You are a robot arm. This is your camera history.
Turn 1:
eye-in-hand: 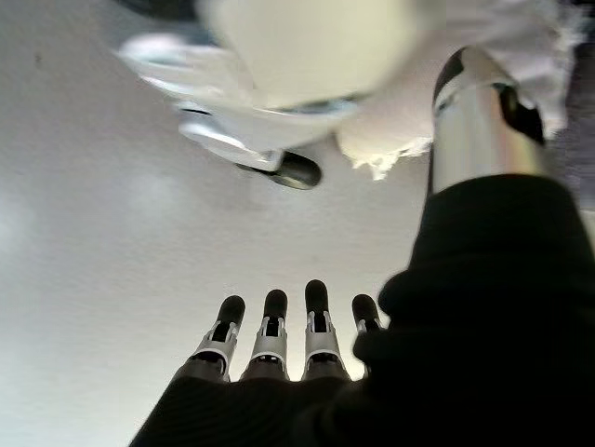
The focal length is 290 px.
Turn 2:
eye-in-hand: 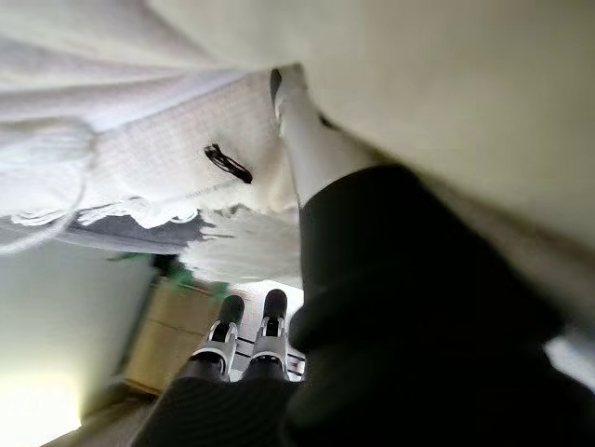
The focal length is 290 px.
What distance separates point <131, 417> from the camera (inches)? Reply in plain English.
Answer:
From the viewpoint of this photo, point <131, 417> is 45.1 in away.
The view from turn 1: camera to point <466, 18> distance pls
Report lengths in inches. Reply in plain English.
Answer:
The camera is separated from point <466, 18> by 10.5 in.
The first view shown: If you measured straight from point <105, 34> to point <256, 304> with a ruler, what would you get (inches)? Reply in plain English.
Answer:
A straight line from point <105, 34> to point <256, 304> would be 22.2 in long.
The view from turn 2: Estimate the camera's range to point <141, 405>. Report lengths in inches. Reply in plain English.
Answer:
The camera is separated from point <141, 405> by 46.2 in.
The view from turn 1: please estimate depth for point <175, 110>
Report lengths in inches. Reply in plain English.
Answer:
The distance between the lens and point <175, 110> is 20.6 in.
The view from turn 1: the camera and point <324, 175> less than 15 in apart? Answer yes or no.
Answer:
no
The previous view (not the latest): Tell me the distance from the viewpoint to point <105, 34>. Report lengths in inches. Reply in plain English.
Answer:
Looking through the camera, point <105, 34> is about 19.6 in away.
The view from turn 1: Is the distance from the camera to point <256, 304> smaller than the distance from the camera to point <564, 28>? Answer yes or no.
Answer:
no
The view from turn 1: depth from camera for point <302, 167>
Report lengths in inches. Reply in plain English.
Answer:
Point <302, 167> lies at roughly 21.3 in from the camera.
